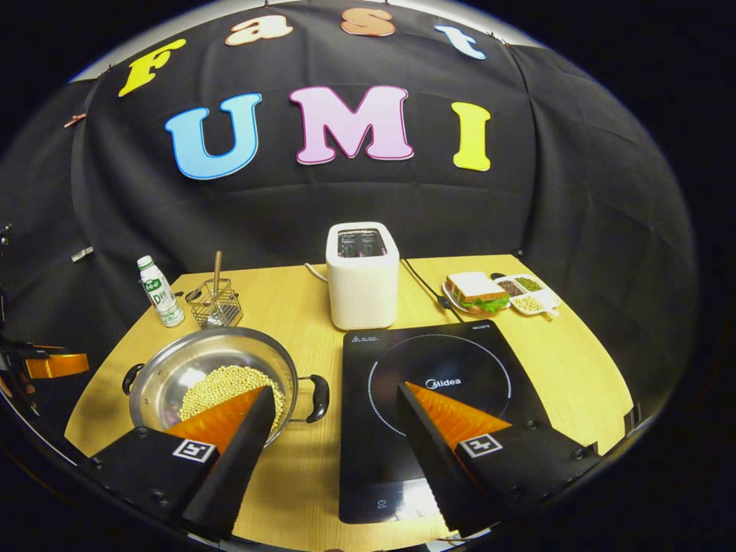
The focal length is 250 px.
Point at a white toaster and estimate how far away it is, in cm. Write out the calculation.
Location: (362, 276)
Endpoints: (326, 277), (398, 274)
Size in pixels = sqrt((398 - 326)**2 + (277 - 274)**2) = 72 px
Real size ~ 12.4 cm
Distance = focal length * real size / size in pixels = 250 * 12.4 / 72 = 43.1 cm
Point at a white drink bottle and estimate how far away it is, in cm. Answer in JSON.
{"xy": [160, 291], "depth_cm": 48.5}
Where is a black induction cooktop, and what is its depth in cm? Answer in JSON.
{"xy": [446, 360], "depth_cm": 32.5}
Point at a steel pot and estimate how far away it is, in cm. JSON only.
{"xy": [187, 359], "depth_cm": 36.3}
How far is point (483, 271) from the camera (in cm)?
62.5
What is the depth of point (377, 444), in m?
0.223
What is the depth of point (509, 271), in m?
0.599
